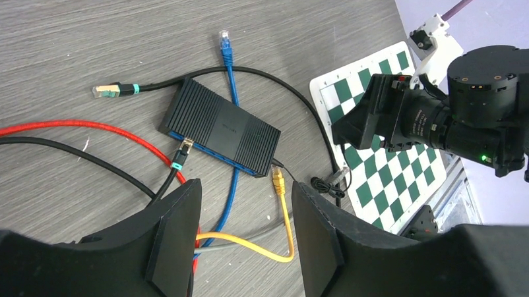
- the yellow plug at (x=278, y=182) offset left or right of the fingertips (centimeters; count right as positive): 4
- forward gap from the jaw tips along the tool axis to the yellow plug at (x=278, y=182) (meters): 0.14
